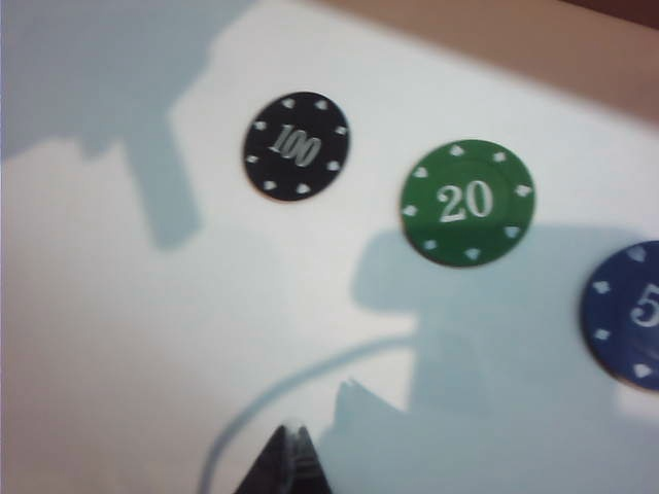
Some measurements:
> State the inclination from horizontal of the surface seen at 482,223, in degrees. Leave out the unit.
1
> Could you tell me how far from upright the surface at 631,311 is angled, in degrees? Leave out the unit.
89
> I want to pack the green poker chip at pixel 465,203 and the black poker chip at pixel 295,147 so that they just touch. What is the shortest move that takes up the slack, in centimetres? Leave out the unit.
2.2
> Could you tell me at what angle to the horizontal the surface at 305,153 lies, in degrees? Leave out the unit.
1
